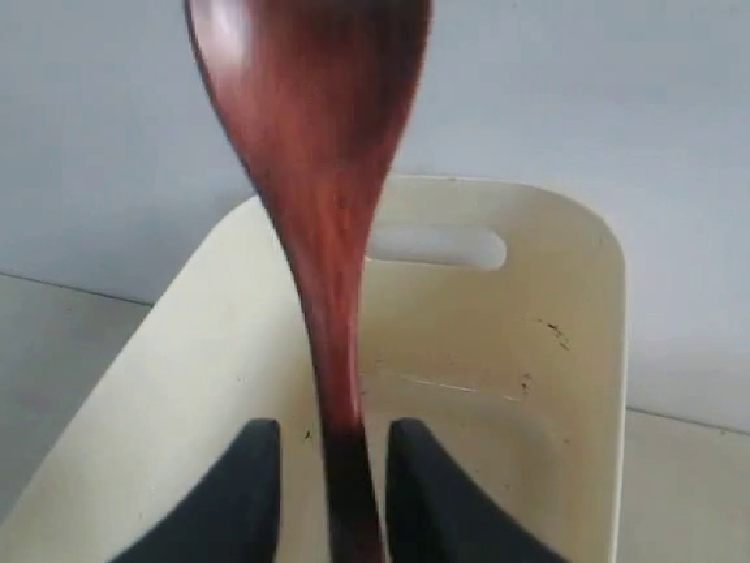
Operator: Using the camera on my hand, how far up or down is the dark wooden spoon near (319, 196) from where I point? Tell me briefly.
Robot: 52 millimeters up in the tool frame.
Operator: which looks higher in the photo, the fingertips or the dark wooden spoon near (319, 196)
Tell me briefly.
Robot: The dark wooden spoon near (319, 196) is higher in the photo.
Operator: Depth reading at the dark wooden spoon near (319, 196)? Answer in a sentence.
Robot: It's roughly 98 millimeters from the lens.
